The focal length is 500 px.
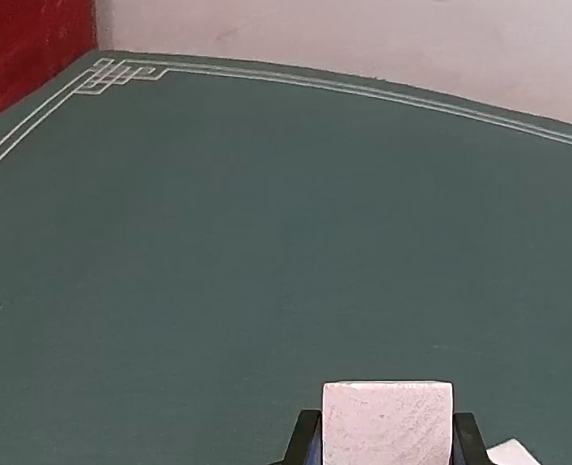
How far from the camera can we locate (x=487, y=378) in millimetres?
203

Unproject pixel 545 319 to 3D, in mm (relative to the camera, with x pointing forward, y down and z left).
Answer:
(231, 44, -134)

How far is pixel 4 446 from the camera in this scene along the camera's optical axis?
0.167 m

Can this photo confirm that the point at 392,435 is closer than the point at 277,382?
Yes

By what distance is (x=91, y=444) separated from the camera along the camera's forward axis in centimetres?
17.3

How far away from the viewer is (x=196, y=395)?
193 mm

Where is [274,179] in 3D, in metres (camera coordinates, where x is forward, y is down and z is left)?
(0.310, -0.033, 0.007)

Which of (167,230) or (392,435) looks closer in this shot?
(392,435)

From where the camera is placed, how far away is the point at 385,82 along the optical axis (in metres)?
0.441

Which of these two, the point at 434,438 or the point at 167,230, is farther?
the point at 167,230

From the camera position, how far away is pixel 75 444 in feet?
0.565

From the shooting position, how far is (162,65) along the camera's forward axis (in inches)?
17.58

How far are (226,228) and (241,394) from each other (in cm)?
10.5

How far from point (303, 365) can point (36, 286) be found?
5.68 inches

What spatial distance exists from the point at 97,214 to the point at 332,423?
21.9cm

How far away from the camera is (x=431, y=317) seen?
230 millimetres

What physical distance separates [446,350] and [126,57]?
0.415 meters

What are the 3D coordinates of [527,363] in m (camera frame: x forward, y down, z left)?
(0.209, 0.061, -0.113)

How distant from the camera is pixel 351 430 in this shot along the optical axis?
0.340ft

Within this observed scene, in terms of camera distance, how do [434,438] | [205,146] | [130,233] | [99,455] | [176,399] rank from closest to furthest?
1. [434,438]
2. [99,455]
3. [176,399]
4. [130,233]
5. [205,146]

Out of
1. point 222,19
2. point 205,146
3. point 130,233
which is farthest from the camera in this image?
point 222,19

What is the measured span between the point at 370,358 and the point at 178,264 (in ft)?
0.352

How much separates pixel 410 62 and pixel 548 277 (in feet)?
0.934
